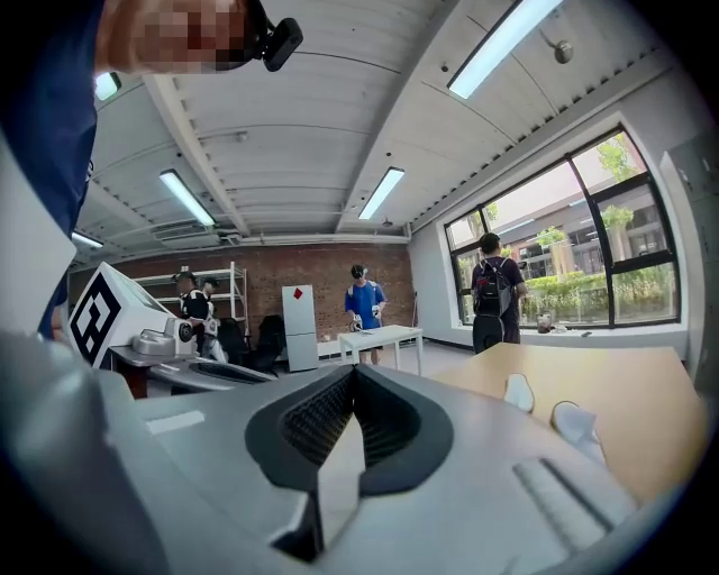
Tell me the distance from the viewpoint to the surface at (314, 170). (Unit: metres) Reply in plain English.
1.87 m from the camera.

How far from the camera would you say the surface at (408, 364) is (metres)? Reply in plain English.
2.58 m, roughly.

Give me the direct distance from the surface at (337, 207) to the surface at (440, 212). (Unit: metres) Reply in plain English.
1.97 m or so.

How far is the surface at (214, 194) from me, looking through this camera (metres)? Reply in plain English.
Its depth is about 1.63 m.

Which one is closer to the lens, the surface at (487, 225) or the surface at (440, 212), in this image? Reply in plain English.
The surface at (487, 225), it seems.

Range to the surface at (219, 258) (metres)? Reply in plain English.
2.92 m.

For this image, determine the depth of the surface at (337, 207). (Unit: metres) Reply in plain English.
Approximately 2.83 m.

